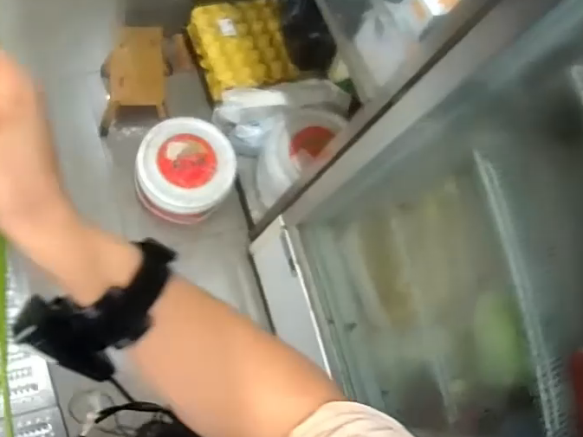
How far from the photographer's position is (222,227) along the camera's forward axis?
157.0 centimetres

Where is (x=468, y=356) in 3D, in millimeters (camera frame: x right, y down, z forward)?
(327, 237, 908)

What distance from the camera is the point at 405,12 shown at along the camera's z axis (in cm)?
63.8

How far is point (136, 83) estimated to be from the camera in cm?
137.9

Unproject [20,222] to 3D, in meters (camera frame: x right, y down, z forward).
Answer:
(-0.136, -0.001, 0.246)

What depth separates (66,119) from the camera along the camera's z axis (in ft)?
5.172

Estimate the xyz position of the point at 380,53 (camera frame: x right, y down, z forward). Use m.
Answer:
(0.136, -0.245, 0.757)

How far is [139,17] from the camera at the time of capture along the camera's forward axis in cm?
138.4

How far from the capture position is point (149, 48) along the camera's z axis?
1416mm

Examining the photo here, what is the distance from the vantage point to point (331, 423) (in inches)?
12.28

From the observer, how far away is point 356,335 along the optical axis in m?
1.115

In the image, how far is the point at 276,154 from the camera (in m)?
1.297
